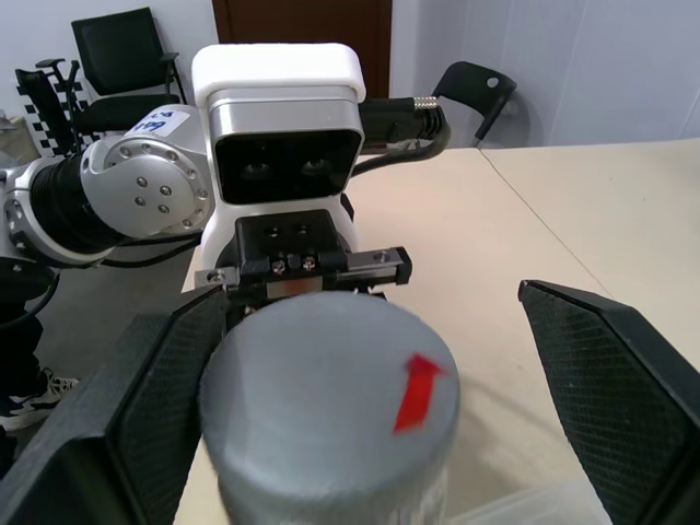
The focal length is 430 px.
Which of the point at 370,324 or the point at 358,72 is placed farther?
the point at 358,72

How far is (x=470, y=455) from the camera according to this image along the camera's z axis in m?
0.255

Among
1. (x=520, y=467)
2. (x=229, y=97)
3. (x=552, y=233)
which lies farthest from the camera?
(x=552, y=233)

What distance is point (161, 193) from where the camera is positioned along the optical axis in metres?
0.211

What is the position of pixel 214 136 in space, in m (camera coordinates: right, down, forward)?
(-0.032, -0.031, 0.108)

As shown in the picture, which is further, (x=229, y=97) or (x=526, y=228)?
(x=526, y=228)

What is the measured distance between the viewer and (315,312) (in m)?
0.084

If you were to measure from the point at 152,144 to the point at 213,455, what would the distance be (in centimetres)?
17.3

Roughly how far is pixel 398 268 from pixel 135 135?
0.146 metres

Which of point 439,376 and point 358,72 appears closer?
point 439,376

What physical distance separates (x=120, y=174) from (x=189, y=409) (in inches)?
6.74

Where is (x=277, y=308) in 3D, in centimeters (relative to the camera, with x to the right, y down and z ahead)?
(-1.3, 0.9, 8.6)

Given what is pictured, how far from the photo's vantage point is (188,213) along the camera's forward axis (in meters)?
0.216

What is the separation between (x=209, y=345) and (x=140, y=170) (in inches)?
6.05

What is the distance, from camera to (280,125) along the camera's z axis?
10.9 centimetres

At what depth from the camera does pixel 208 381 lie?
7.7cm

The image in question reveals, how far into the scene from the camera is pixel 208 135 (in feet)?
0.385

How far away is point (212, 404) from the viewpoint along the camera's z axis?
0.074m

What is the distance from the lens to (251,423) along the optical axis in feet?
0.225

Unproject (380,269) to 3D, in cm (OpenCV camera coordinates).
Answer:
(1.2, 0.3, 14.5)

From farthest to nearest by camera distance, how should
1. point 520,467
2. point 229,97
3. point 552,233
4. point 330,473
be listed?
point 552,233, point 520,467, point 229,97, point 330,473

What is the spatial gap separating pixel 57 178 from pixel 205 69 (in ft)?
0.563
